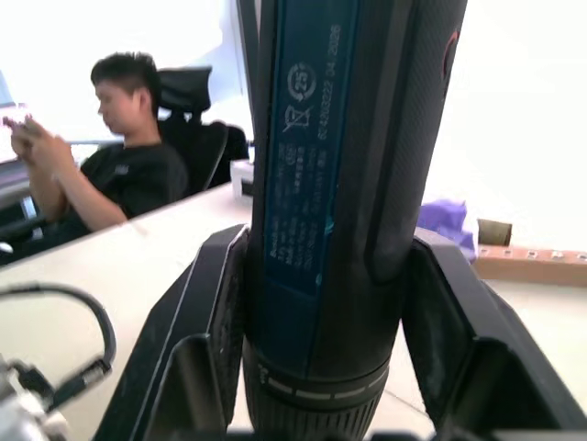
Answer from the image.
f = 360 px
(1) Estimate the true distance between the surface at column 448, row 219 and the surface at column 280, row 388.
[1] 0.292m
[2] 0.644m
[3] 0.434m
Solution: 3
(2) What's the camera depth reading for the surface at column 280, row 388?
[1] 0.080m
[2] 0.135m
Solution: 1
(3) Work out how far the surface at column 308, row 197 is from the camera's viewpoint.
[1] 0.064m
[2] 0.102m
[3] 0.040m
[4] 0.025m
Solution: 1
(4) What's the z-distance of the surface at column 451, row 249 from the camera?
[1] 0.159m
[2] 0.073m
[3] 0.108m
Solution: 2
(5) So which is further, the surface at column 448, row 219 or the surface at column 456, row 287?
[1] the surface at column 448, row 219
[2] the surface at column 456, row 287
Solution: 1
